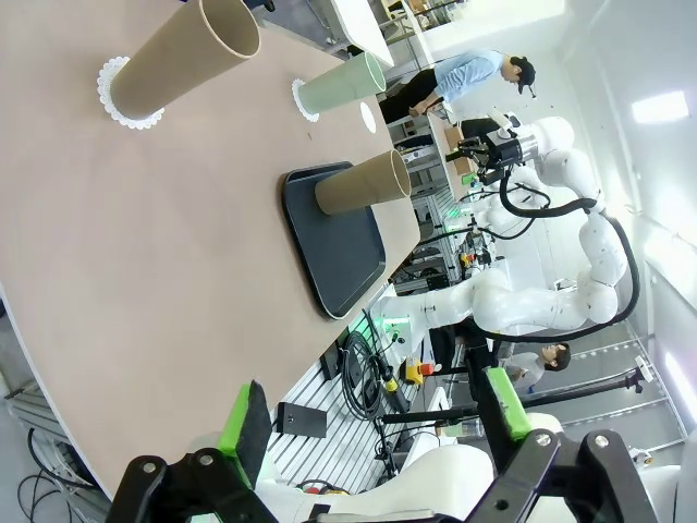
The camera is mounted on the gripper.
**Question:** Pixel [667, 222] is how far from pixel [271, 362]? Measure in centimeters.
**Answer:** 371.4

**Question:** distance from pixel [312, 171] to pixel [81, 28]? Measure in centimeters.
**Answer:** 46.1

**Question:** please estimate depth for pixel [312, 171]
Measure in centimeters.
**Answer:** 69.1

**Question:** Distance of pixel [283, 165] relative to pixel [581, 35]? Measure in centimeters.
**Answer:** 409.5

**Question:** Need depth of pixel [667, 222] from the camera. Measure in centimeters.
**Answer:** 270.7

